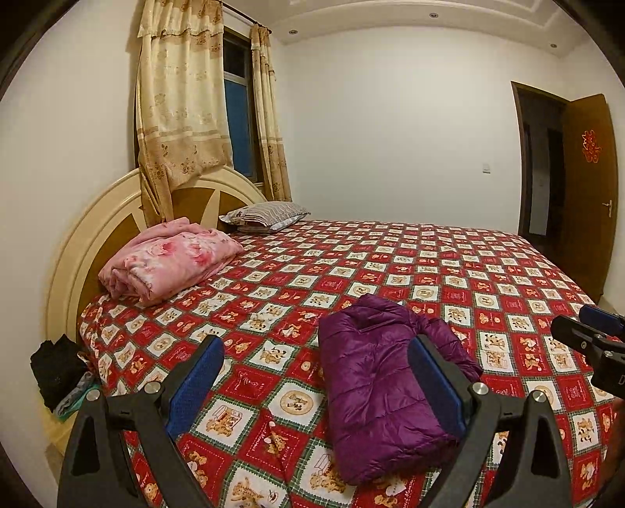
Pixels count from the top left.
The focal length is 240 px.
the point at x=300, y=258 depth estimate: 39.9 inches
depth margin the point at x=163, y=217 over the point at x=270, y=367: 25.0 inches
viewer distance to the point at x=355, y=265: 34.8 inches
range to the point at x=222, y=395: 14.0 inches
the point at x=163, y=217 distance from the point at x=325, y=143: 69.8 inches
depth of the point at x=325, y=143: 86.9 inches
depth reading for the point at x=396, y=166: 81.9 inches
